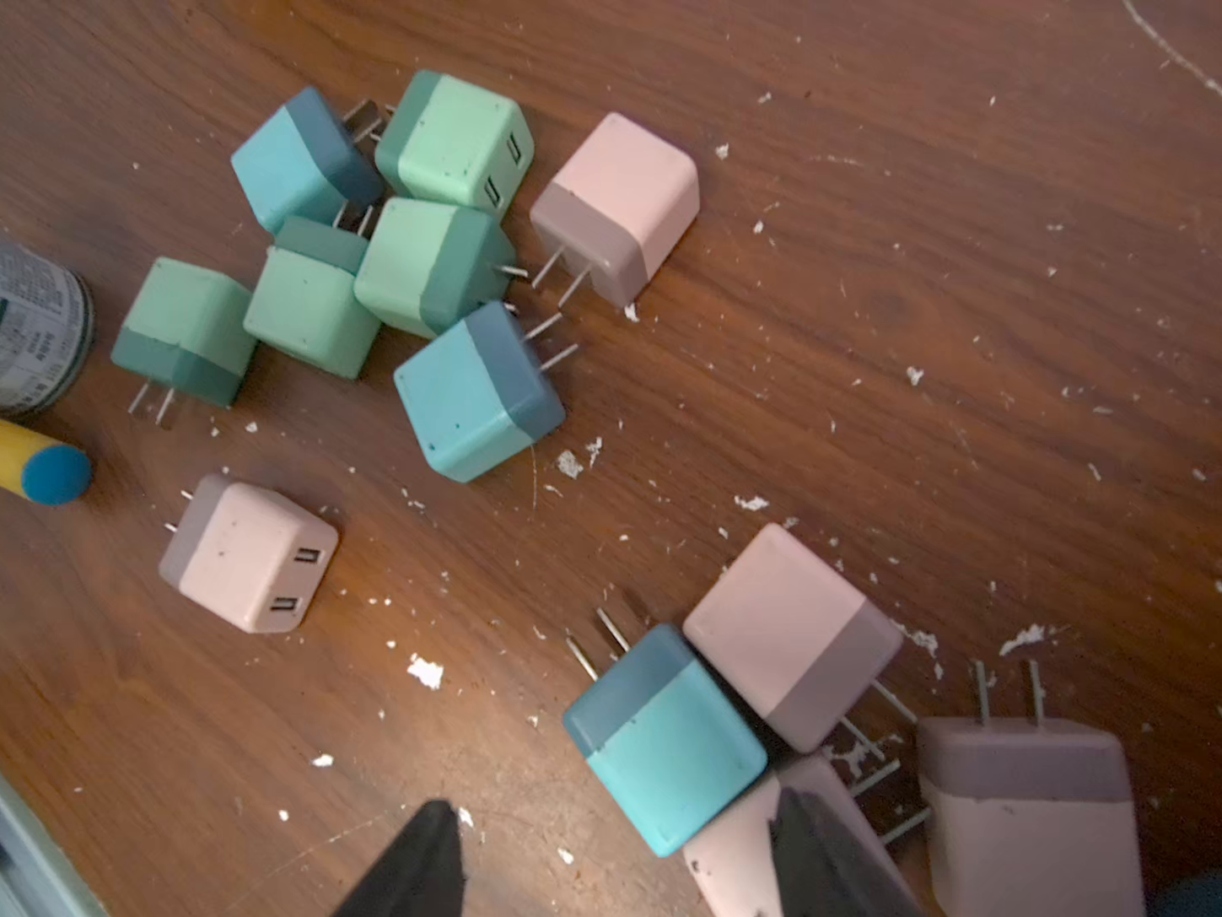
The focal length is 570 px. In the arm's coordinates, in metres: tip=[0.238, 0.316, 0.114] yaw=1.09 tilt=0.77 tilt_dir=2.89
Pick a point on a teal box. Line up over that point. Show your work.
Teal box: pixel (666, 743)
Spot straight below the gripper: (654, 776)
Offset right in the picture ≈ 0.003 m
Offset up in the picture ≈ 0.009 m
Picture right, in the arm's axes = (cos(yaw), sin(yaw)) = (cos(1.09), sin(1.09)) = (0.462, 0.887)
Picture up, in the arm's axes = (-sin(yaw), cos(yaw)) = (-0.887, 0.462)
Move = offset right × picture right + offset up × picture up = 0.003 × (0.462, 0.887) + 0.009 × (-0.887, 0.462) = (-0.007, 0.007) m
Goal = tip + move = (0.238, 0.316) + (-0.007, 0.007) = (0.231, 0.323) m
Distance to move = √((-0.007)² + 0.007²) = 0.010 m
Already lined up (within 0.02 m)? 0.010 < 0.02, so yes
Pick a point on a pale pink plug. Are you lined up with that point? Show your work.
Pale pink plug: pixel (250, 550)
Spot straight below the gripper: (654, 776)
Offset right in the picture ≈ -0.147 m
Offset up in the picture ≈ 0.066 m
Picture right, in the arm's axes = (cos(yaw), sin(yaw)) = (cos(1.09), sin(1.09)) = (0.462, 0.887)
Picture up, in the arm's axes = (-sin(yaw), cos(yaw)) = (-0.887, 0.462)
Move = offset right × picture right + offset up × picture up = -0.147 × (0.462, 0.887) + 0.066 × (-0.887, 0.462) = (-0.126, -0.100) m
Goal = tip + move = (0.238, 0.316) + (-0.126, -0.100) = (0.112, 0.216) m
Distance to move = √((-0.126)² + (-0.100)²) = 0.161 m
Lined up (within 0.02 m)? 0.161 ≥ 0.02, so no
